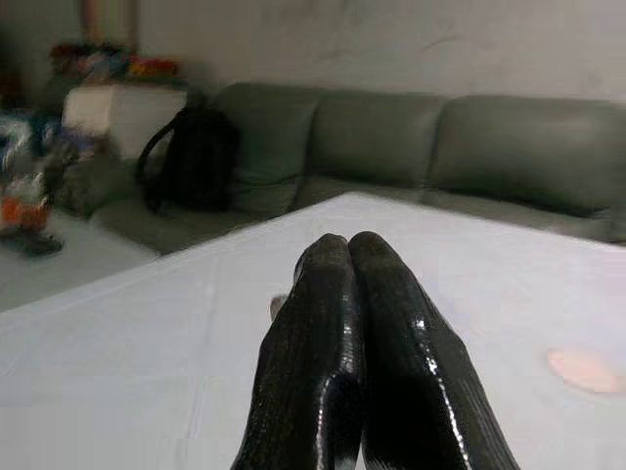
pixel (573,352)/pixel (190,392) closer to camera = pixel (190,392)
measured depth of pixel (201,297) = 35.5 centimeters
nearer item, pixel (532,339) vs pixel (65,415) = pixel (65,415)
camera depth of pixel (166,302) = 34.2 centimeters
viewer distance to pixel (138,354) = 27.3 centimeters
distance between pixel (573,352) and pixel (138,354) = 32.9 centimeters
